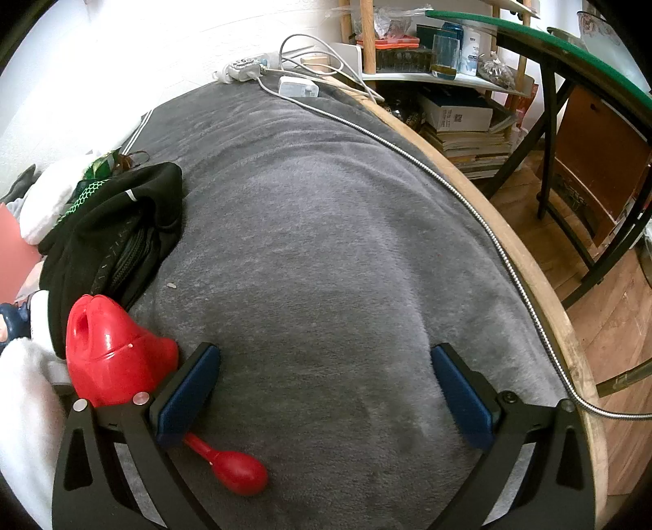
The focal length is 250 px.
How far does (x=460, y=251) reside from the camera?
11.6 centimetres

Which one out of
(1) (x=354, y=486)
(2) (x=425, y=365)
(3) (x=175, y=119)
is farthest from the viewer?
(3) (x=175, y=119)

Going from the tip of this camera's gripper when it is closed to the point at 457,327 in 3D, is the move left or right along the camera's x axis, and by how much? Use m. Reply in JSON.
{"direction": "right", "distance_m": 0.056}

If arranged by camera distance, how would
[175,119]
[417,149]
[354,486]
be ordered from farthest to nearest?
1. [175,119]
2. [417,149]
3. [354,486]

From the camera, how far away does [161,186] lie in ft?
0.372

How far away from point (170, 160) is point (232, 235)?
158 mm

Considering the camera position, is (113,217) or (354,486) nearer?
(354,486)

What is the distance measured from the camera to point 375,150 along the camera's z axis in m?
0.172

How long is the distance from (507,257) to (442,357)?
0.089 m

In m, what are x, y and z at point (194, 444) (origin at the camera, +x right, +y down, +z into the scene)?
(-0.047, 0.065, 0.068)

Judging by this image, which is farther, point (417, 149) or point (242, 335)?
point (417, 149)

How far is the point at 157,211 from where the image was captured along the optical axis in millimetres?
117

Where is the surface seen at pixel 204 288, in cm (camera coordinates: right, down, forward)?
(-5.8, 0.9, 11.6)

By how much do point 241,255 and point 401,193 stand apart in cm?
9.8

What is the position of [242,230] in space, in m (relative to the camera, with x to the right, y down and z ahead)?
(-0.043, -0.022, 0.132)

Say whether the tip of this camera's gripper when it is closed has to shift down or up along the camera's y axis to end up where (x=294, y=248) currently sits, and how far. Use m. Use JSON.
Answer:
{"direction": "up", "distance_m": 0.047}

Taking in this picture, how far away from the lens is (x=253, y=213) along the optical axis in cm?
13.8

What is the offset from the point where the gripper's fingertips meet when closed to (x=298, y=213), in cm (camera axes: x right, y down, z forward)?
(-1.4, -6.7, 0.5)

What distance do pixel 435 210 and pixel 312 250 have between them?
0.075 m

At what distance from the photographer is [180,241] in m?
0.136

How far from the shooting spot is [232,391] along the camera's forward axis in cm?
8.9

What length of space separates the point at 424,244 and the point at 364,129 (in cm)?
13.1

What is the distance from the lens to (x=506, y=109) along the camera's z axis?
441mm

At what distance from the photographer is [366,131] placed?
189 mm

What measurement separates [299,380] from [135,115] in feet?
1.738

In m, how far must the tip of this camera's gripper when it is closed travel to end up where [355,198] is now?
0.079
